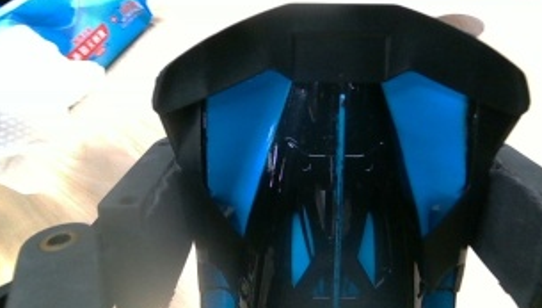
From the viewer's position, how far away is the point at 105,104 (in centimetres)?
36.4

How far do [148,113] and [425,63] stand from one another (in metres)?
0.305

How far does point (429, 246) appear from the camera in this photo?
0.076 metres

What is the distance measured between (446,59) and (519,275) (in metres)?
0.043

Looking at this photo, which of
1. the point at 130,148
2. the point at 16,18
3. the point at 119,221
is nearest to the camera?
the point at 119,221

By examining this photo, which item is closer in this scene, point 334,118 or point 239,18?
point 334,118

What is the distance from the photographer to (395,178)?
0.074 metres

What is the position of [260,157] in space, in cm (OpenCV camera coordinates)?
(-0.2, 0.1, 7.4)

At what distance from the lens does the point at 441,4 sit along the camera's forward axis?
353 millimetres

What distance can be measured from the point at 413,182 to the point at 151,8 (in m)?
0.495

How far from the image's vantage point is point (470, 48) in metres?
0.062

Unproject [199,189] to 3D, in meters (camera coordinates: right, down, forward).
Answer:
(-0.014, 0.007, 0.076)

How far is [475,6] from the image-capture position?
339 millimetres

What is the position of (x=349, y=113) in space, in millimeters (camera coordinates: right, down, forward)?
(14, -8, 70)

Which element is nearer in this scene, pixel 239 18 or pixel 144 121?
pixel 144 121

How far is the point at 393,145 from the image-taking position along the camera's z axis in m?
0.072

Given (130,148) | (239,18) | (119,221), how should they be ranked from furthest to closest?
(239,18)
(130,148)
(119,221)

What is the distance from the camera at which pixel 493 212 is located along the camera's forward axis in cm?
7.7

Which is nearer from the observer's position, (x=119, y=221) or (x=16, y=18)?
(x=119, y=221)

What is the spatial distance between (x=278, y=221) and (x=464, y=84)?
0.043 metres

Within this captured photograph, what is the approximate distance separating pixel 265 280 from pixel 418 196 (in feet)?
0.114

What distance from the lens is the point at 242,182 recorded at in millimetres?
75

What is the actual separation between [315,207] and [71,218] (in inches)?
9.75
